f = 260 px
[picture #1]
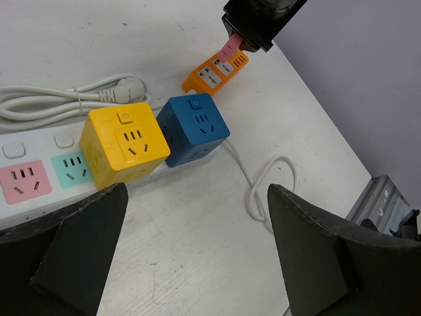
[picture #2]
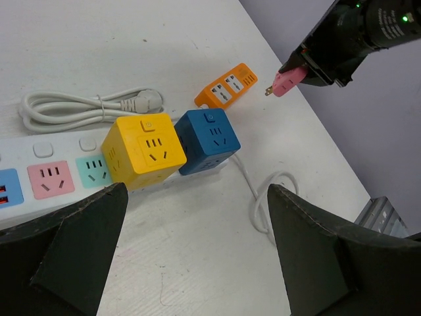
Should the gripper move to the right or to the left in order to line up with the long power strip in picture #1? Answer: left
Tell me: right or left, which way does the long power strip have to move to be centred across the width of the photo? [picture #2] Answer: right
